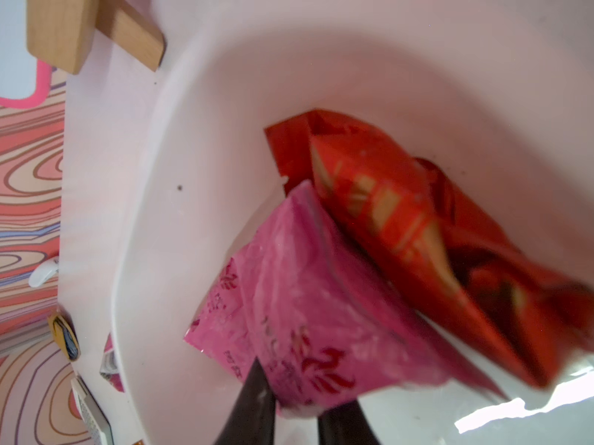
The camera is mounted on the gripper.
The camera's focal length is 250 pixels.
what depth is the point at (67,363) at
Roughly is fine. Answer: 64 centimeters
What is the distance between the camera and the point at (93,348)? Roughly is fine. Answer: 43 centimeters
Which is farther from the spot the photo was taken from, the point at (158,25) or the point at (89,219)? Answer: the point at (89,219)
